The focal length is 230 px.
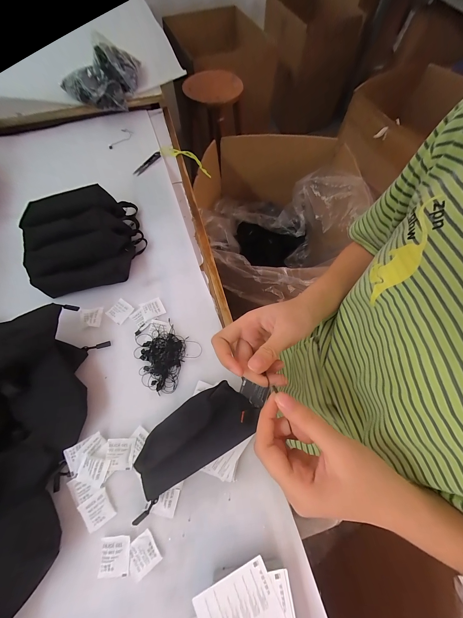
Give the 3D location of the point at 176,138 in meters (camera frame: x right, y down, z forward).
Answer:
(-0.155, -0.476, 0.634)

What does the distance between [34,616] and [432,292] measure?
0.573m

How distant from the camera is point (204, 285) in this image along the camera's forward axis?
45.9 cm

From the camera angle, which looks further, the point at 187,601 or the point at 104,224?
the point at 104,224

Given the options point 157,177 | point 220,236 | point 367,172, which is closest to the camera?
point 157,177

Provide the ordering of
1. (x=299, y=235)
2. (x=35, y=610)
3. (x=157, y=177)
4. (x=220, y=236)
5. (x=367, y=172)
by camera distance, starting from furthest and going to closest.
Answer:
(x=367, y=172) → (x=299, y=235) → (x=220, y=236) → (x=157, y=177) → (x=35, y=610)

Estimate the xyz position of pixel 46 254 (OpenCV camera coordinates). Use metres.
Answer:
(-0.334, -0.098, 0.409)

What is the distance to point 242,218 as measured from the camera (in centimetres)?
99.7

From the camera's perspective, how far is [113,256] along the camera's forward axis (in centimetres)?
45.0

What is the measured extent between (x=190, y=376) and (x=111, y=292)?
23.1 cm

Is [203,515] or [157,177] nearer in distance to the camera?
[203,515]

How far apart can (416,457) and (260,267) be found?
53.2cm

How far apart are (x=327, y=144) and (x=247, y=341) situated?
1412 mm

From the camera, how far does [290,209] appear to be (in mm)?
1071

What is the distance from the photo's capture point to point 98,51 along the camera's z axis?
0.572 meters

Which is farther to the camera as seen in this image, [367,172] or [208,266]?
[367,172]

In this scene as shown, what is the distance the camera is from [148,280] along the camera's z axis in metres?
0.462

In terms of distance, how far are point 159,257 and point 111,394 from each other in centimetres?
27.6

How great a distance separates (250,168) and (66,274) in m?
0.984

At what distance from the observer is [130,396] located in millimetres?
374

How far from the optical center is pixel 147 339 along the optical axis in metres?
0.408

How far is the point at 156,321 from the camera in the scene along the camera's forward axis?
0.422 metres

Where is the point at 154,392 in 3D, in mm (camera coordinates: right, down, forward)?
(-128, 138, 374)
